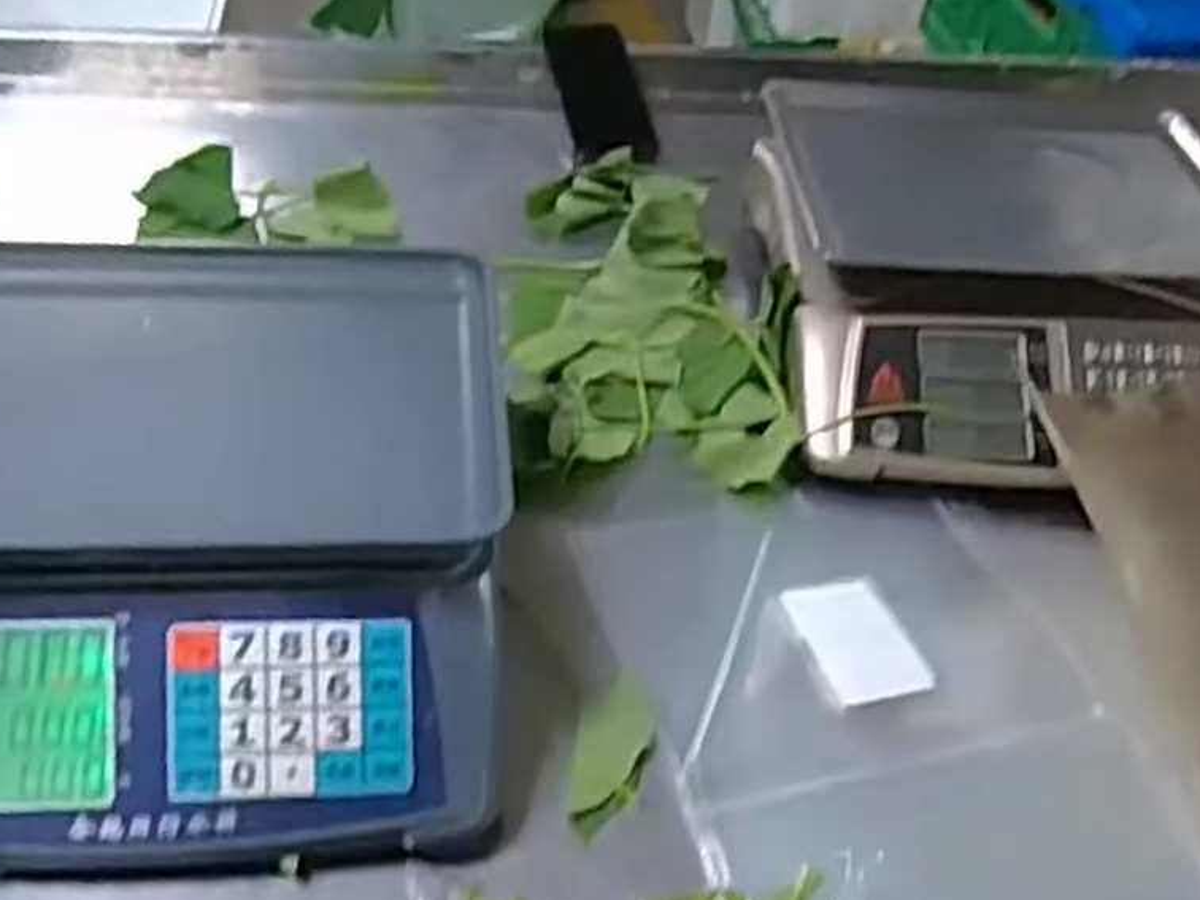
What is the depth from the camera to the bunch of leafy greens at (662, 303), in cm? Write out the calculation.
Edges: (614, 151), (612, 467)
Physical span across the line of sight ≈ 22.8 cm
Span in the image = √((614 − 612)² + (467 − 151)²) = 316 px
Focal length ≈ 1240 px
Depth = focal length × physical span ÷ span in the image = 1240 × 22.8 ÷ 316 = 89.5 cm
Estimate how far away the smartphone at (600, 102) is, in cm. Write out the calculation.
Edges: (596, 23), (637, 161)
Physical span across the line of sight ≈ 12.9 cm
Span in the image = √((637 − 596)² + (161 − 23)²) = 144 px
Depth = focal length × physical span ÷ span in the image = 1240 × 12.9 ÷ 144 = 111.1 cm
